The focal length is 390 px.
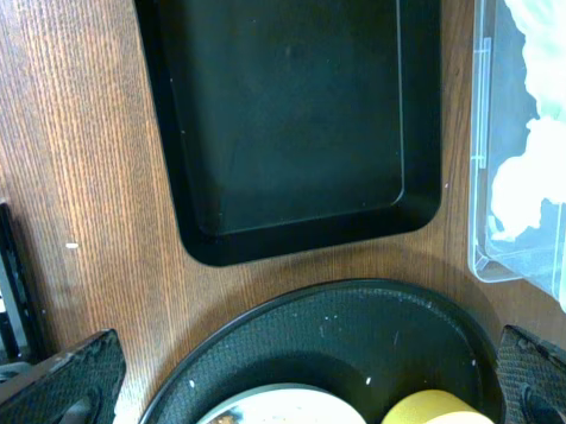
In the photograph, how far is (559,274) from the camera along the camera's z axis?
24.3 centimetres

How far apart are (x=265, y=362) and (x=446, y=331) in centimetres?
17.5

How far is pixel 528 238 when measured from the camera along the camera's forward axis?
1.119 ft

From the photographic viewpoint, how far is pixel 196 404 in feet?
1.074

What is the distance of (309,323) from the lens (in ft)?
1.080

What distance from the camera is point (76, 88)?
0.845 ft

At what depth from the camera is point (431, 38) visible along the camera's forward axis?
0.894 feet

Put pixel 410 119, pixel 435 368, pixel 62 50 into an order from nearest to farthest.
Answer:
pixel 62 50, pixel 410 119, pixel 435 368

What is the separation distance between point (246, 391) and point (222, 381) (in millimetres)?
22

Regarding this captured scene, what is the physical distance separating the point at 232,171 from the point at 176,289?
10.1cm

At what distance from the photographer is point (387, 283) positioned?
326 mm

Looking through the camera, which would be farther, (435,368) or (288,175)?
(435,368)

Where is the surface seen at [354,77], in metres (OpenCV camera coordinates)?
(0.054, -0.101, 0.287)

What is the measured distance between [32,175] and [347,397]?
314 millimetres

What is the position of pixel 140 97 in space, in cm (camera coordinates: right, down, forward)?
(-9.4, -7.6, 26.6)

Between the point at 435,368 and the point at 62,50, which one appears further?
the point at 435,368

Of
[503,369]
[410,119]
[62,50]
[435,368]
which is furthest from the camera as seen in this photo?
[435,368]

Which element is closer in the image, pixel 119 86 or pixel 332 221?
pixel 119 86

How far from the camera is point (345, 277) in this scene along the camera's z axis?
0.329 m

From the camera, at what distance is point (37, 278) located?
0.283m

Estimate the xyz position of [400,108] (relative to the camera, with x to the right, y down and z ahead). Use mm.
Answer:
(93, -82, 299)

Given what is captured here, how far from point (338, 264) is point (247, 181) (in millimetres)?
104

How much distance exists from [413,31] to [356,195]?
13.1 cm
